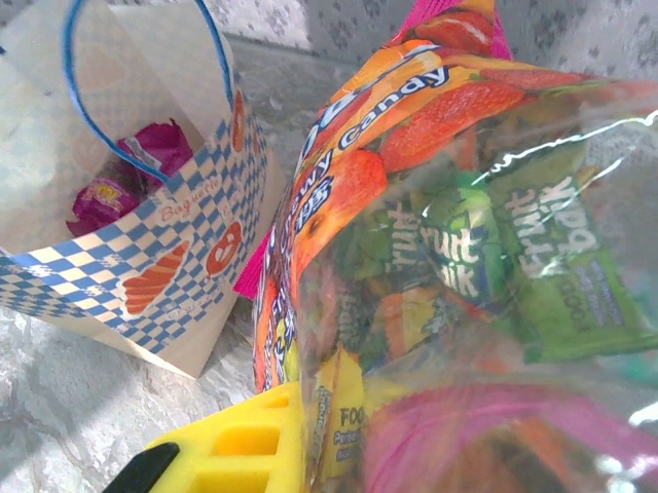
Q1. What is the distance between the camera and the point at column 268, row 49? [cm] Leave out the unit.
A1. 68.4

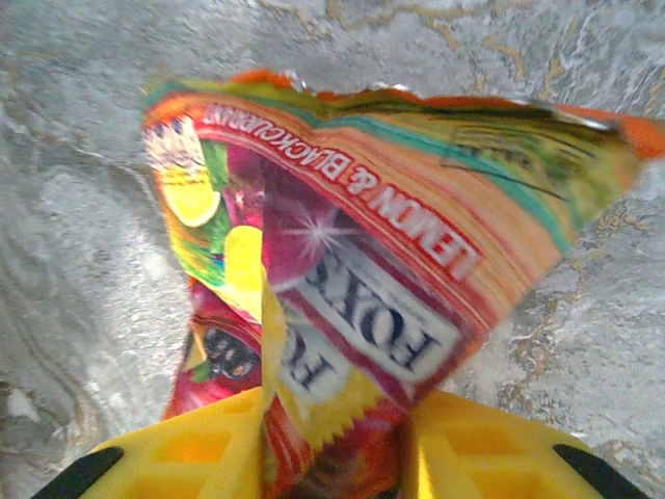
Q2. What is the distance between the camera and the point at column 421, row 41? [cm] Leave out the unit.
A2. 11.7

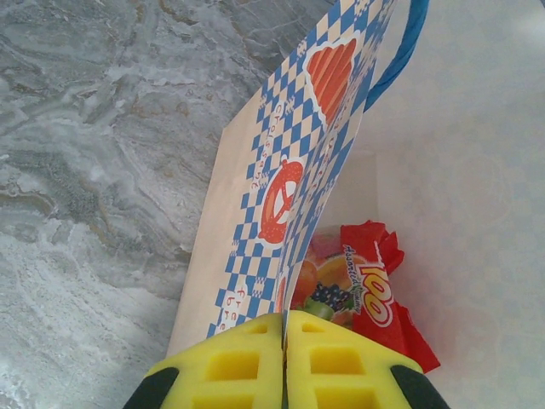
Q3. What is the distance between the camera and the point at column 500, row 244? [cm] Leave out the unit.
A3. 24.2

